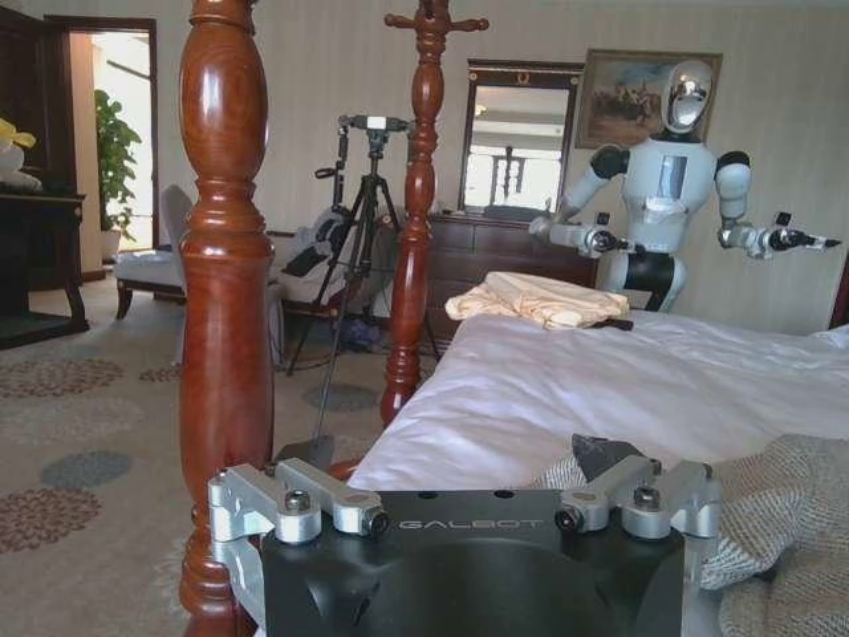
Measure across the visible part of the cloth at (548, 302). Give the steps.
True size: about 46.9 cm
Edge pixels: (464, 294), (628, 310)
Size in the image = sqrt((628 - 464)^2 + (310 - 294)^2) = 165 px
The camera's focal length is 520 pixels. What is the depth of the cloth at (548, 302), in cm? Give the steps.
Depth = focal length * true size / size in the image = 520 * 46.9 / 165 = 147.8 cm
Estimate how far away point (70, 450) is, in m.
1.745
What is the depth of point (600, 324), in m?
1.439
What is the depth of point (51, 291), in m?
4.148
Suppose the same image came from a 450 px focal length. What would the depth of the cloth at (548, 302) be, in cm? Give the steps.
Depth = focal length * true size / size in the image = 450 * 46.9 / 165 = 127.9 cm
